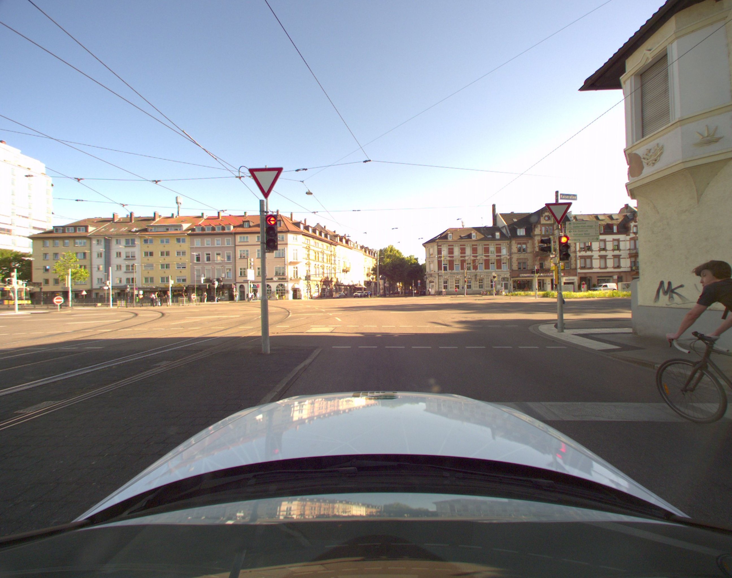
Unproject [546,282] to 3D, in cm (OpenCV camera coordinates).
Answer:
(3685, -102, 5751)

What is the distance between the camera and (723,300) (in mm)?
2668

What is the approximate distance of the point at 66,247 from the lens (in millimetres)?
58825

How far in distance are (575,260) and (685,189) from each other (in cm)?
6194

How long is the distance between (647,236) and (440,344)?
6.18 meters

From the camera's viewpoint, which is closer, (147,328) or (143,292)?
(147,328)

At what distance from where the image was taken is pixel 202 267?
58336 millimetres

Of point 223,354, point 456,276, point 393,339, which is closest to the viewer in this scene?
point 223,354

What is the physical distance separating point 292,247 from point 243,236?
10771mm

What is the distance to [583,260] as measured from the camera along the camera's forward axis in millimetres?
57191

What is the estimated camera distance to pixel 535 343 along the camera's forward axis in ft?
24.3

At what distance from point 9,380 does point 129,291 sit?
70418mm

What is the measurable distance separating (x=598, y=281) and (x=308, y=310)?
64.0 metres

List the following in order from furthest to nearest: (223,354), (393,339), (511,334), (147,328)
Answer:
(147,328) → (511,334) → (393,339) → (223,354)

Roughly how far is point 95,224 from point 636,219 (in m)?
90.5

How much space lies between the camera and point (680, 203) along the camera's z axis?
646 cm

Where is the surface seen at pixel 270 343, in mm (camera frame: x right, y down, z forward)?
(-2380, 1294, 6449)

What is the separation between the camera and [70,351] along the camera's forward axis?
6934mm

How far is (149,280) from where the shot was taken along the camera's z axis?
193 ft

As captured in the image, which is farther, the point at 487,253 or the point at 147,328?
the point at 487,253

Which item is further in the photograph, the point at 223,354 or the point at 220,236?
the point at 220,236

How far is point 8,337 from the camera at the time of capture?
10106 mm

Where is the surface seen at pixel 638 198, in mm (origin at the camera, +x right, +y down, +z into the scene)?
(7331, -2405, 7495)
